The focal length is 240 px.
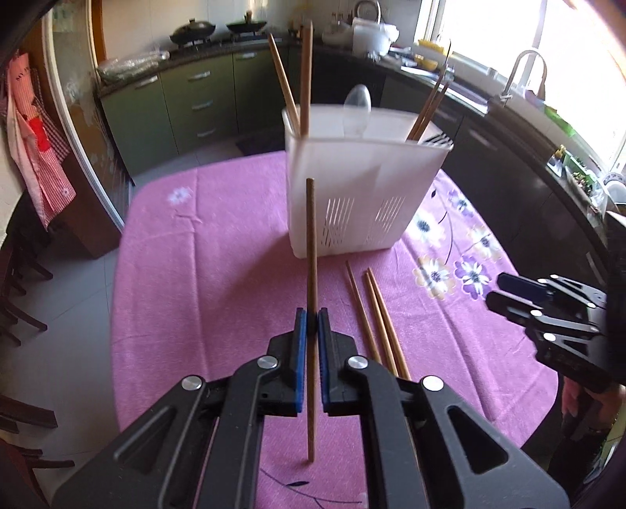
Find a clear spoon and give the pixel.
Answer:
(356,107)

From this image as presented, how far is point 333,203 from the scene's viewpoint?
0.21 metres

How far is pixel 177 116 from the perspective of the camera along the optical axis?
1210mm

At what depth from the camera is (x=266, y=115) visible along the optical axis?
159.8 cm

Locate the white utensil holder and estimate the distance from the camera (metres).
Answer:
[352, 195], 0.204 metres

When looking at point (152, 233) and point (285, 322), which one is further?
point (152, 233)

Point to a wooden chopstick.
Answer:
[312,250]

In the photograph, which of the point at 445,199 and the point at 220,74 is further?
the point at 220,74

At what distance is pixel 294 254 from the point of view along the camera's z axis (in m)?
0.28

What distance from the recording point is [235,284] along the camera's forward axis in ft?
0.85

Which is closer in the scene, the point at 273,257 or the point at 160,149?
the point at 273,257

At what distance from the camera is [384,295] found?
10.39 inches

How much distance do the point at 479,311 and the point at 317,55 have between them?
1480 mm

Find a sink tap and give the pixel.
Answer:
(514, 76)

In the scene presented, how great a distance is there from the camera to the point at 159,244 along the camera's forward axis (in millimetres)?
281

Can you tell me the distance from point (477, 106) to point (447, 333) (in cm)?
90.9

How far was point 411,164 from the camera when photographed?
7.03 inches

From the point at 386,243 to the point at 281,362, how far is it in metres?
0.24

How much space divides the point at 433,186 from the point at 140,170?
5.916 feet

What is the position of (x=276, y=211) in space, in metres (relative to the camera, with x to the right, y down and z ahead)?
(-0.047, -0.062, 0.323)

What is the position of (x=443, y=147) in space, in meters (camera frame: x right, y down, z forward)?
(0.114, -0.093, 0.167)
